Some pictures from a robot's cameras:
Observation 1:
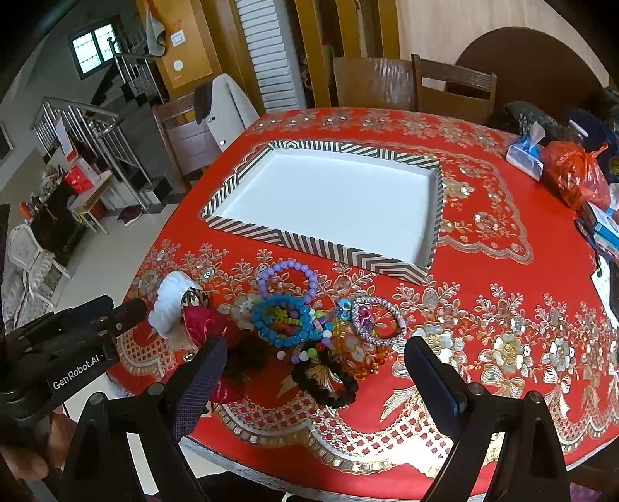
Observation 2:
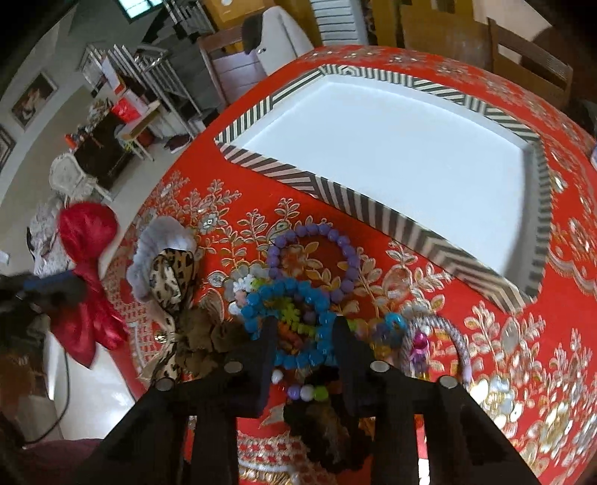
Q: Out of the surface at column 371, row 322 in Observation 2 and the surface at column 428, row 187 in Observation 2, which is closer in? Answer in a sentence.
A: Of the surface at column 371, row 322 in Observation 2 and the surface at column 428, row 187 in Observation 2, the one in front from the camera's view is the surface at column 371, row 322 in Observation 2.
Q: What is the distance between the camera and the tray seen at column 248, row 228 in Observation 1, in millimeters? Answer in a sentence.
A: In camera coordinates, the tray seen at column 248, row 228 in Observation 1 has a depth of 308 millimeters.
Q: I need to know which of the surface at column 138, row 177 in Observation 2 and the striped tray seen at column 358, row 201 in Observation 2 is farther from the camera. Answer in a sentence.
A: Ranking the surface at column 138, row 177 in Observation 2 and the striped tray seen at column 358, row 201 in Observation 2 by depth, the farther comes out as the surface at column 138, row 177 in Observation 2.
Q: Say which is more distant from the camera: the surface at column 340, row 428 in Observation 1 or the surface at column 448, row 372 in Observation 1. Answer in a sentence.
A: Seen from the camera, of the surface at column 340, row 428 in Observation 1 and the surface at column 448, row 372 in Observation 1 the further one is the surface at column 340, row 428 in Observation 1.
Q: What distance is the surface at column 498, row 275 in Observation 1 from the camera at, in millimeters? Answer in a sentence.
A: The surface at column 498, row 275 in Observation 1 is at a depth of 244 millimeters.
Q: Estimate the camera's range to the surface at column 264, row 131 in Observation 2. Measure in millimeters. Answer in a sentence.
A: Looking through the camera, the surface at column 264, row 131 in Observation 2 is about 259 millimeters away.
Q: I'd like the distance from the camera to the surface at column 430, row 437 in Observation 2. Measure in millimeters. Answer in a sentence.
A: The distance between the lens and the surface at column 430, row 437 in Observation 2 is 50 millimeters.
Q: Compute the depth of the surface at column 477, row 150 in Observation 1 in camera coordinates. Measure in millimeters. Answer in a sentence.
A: The distance between the lens and the surface at column 477, row 150 in Observation 1 is 406 millimeters.
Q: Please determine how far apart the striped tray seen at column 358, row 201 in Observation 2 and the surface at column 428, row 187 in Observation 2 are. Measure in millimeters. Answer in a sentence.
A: Between the striped tray seen at column 358, row 201 in Observation 2 and the surface at column 428, row 187 in Observation 2, the distance is 78 millimeters.
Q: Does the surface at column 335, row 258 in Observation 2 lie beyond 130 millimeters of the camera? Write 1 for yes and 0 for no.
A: 1
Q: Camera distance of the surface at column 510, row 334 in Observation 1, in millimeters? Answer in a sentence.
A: The range from the camera to the surface at column 510, row 334 in Observation 1 is 201 millimeters.
